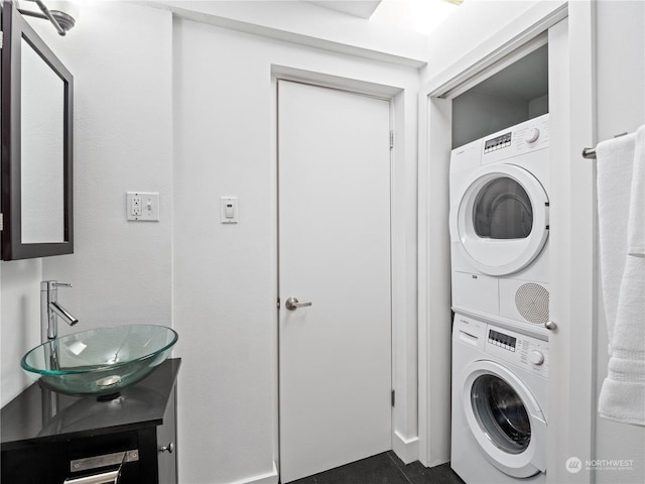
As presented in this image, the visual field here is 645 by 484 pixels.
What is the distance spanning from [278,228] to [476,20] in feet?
4.32

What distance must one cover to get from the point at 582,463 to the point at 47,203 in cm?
195

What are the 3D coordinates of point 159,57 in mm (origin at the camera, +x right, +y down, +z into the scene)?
(-668, -755, 1347)

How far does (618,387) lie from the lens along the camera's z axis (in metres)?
0.78

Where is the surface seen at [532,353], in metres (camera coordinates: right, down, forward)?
(0.85, 0.45, 1.32)

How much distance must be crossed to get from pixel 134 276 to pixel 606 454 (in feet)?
5.76

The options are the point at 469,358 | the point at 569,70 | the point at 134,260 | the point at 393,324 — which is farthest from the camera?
the point at 393,324

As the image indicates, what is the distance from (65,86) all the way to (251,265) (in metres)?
0.96

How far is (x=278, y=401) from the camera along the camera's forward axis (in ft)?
5.52

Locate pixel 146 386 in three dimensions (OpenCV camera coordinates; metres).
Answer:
(-0.57, 0.47, 1.07)

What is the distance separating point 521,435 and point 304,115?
1.85 meters

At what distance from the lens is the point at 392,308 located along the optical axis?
1929 mm

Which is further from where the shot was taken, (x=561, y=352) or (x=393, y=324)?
(x=393, y=324)

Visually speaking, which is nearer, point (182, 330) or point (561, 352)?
point (561, 352)

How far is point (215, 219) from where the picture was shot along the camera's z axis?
1.48 meters

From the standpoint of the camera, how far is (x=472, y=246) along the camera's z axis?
160cm

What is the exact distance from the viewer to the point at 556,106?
1.19 m

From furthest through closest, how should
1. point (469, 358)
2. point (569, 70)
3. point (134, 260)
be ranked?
point (469, 358) > point (134, 260) > point (569, 70)

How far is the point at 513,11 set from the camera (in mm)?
1298

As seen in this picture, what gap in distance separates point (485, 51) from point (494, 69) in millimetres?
100

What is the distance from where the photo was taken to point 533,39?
1287mm

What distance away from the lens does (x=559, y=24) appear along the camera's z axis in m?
1.17

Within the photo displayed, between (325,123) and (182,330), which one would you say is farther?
(325,123)
